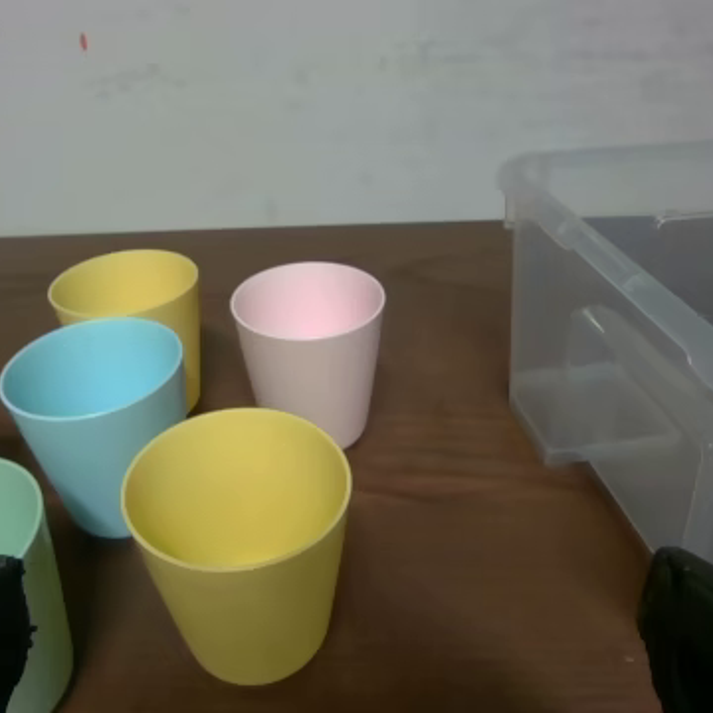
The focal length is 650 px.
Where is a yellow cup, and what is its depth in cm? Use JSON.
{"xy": [240, 478], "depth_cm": 25.2}
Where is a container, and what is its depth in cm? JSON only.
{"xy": [698, 246], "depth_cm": 35.2}
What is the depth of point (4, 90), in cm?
52.6
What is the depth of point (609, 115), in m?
0.54
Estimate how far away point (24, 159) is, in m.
0.56
